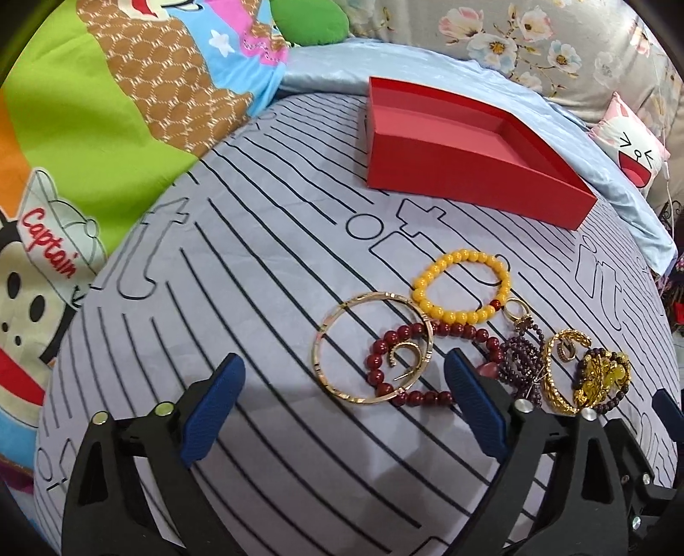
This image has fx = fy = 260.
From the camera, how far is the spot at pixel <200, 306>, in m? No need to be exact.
about 0.13 meters
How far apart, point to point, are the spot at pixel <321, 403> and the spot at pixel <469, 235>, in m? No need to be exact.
about 0.15 meters
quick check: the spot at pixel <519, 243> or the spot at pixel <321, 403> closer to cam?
the spot at pixel <321, 403>
